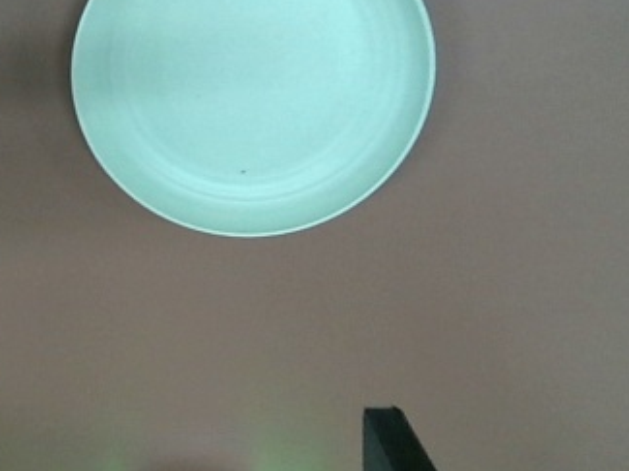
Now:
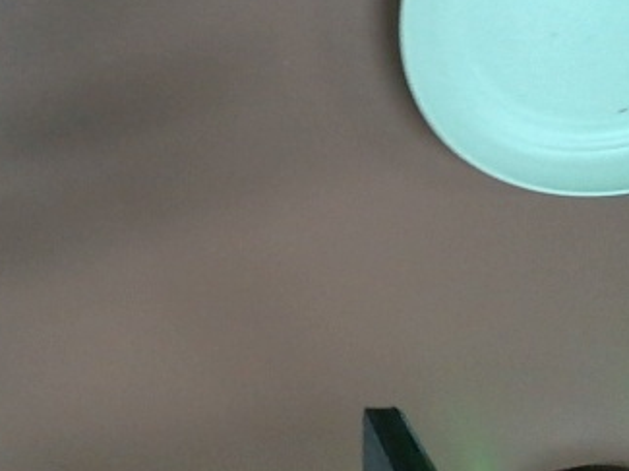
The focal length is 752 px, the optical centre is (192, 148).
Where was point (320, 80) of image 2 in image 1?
[13, 85]
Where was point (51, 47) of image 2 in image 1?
out of view
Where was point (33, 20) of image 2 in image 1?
out of view
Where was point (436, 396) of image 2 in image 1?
[75, 389]
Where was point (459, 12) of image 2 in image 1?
[126, 59]
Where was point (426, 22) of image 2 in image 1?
[97, 59]
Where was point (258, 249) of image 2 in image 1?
out of view
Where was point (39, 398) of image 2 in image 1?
out of view
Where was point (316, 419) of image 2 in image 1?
out of view
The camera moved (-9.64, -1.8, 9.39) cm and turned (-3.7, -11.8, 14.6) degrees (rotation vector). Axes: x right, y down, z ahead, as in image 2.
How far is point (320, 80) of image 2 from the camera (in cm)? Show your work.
Match in image 1: (13, 85)
Lens distortion: small
Corrected for the turn = (13, 85) rotated by (3.7, 11.8, -14.6) degrees = (153, 66)
Shift in x = 153 - 320 = -167 px
Pixels from centre = 153 - 192 = -39 px
Depth = (focal length * move right - pixels from centre * move ahead) / shift = (752 * (-9.64) - (-39) * 9.39) / (-167) = (-7249.28 - (-366.21)) / (-167) = -6883.07 / (-167) = 41.2 cm
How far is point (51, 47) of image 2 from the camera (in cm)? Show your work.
Match in image 1: out of view, so can't triangulate
Depth ≈ 41.4 cm
